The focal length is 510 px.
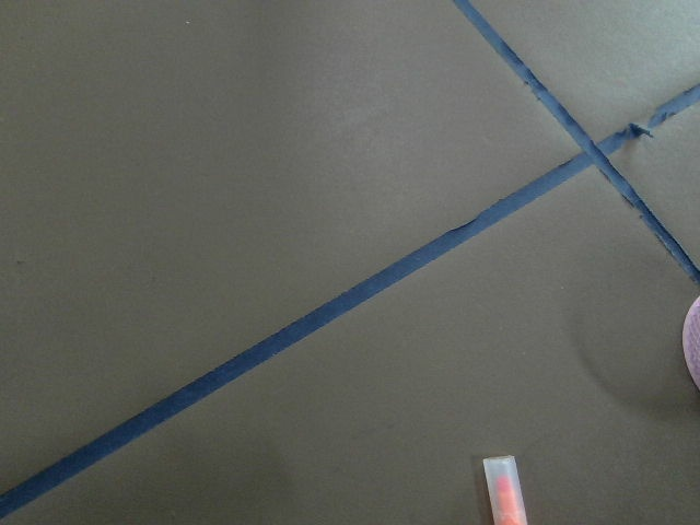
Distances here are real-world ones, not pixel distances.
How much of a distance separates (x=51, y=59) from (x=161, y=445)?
0.813 feet

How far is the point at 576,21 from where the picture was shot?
13.93 inches

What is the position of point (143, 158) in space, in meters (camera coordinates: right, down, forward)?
(-0.122, -0.064, 0.301)

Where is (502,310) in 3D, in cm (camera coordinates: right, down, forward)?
(8.5, 2.5, 28.5)

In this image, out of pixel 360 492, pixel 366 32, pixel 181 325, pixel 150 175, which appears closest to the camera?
pixel 360 492

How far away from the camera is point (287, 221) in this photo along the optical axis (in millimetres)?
294

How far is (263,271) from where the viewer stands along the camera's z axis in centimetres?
28.4

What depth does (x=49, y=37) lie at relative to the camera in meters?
0.324

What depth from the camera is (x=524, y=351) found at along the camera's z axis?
0.912 ft

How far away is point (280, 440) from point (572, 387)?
0.515 ft

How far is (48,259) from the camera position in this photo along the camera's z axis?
279mm

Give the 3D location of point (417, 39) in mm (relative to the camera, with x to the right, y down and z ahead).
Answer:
(45, -151, 340)

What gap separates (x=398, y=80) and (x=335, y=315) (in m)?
0.161

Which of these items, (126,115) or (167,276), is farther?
(126,115)

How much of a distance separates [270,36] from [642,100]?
24.9 cm

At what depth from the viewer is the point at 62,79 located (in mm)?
315

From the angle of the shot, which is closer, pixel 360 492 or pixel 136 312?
pixel 360 492

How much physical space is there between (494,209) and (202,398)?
196mm

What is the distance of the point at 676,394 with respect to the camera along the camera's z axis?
0.275 m

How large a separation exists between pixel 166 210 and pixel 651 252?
0.934 ft

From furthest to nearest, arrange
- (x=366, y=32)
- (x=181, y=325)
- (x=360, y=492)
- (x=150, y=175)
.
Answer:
(x=366, y=32) → (x=150, y=175) → (x=181, y=325) → (x=360, y=492)

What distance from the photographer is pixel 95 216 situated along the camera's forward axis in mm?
288
